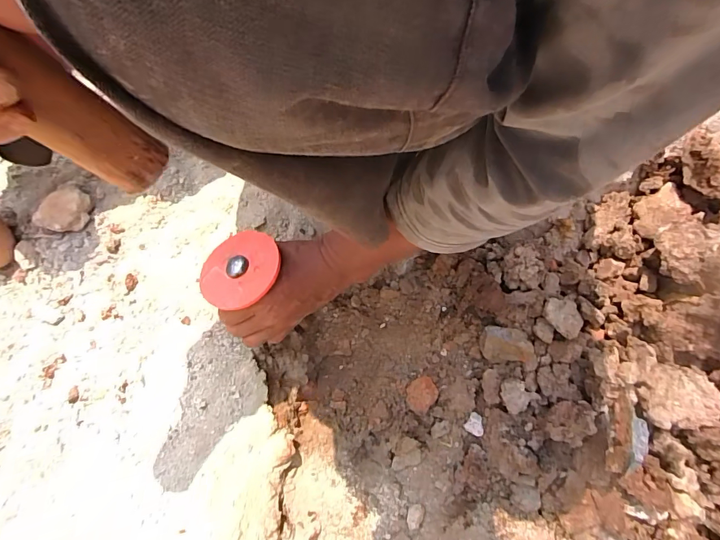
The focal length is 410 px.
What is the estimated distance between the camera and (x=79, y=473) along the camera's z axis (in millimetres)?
418

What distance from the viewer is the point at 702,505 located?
0.414 m

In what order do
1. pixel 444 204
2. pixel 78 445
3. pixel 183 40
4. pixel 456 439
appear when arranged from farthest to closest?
pixel 456 439 > pixel 78 445 > pixel 444 204 > pixel 183 40

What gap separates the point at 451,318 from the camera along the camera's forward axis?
1.662 ft

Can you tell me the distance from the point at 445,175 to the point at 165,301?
0.339 meters

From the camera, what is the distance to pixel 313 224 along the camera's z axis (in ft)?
1.573

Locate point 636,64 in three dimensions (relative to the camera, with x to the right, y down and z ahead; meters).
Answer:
(0.095, -0.070, 0.132)

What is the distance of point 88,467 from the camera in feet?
1.373

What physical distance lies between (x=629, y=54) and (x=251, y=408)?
0.410 m

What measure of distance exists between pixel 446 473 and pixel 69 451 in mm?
387

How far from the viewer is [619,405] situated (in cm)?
39.4

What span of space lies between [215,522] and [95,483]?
12.4 cm

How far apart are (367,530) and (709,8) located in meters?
0.505

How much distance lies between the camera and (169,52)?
0.097 m

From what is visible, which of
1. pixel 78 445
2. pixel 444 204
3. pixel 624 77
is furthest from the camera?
pixel 78 445

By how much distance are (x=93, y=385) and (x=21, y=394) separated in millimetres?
80

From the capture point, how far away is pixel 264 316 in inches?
15.36

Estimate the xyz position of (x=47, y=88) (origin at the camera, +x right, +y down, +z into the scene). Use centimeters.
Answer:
(-15.6, -9.2, 22.6)

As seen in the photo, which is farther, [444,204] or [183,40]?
[444,204]

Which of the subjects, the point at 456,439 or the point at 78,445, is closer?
the point at 78,445

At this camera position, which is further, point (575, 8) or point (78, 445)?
point (78, 445)

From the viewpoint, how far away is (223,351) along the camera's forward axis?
0.440 metres

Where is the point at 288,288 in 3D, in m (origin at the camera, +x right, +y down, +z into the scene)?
(-0.064, 0.017, 0.389)
